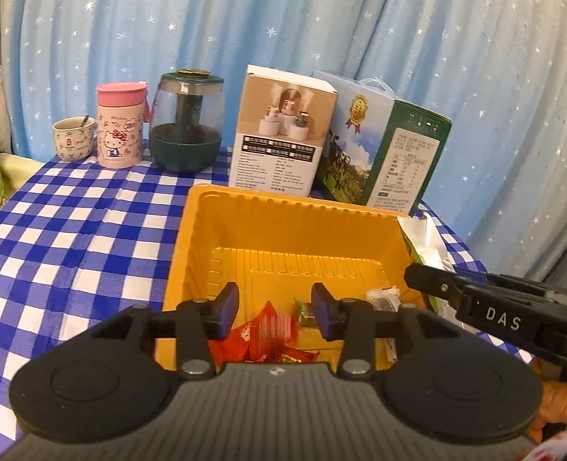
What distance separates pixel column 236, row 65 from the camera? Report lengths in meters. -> About 0.588 meters
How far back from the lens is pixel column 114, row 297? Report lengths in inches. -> About 8.7 inches
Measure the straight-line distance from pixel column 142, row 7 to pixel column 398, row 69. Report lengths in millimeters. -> About 666 millimeters
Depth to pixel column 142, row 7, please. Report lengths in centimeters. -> About 45.6 centimeters
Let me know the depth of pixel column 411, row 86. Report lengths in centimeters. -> About 58.7 centimeters
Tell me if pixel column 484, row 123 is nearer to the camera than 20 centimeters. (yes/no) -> No
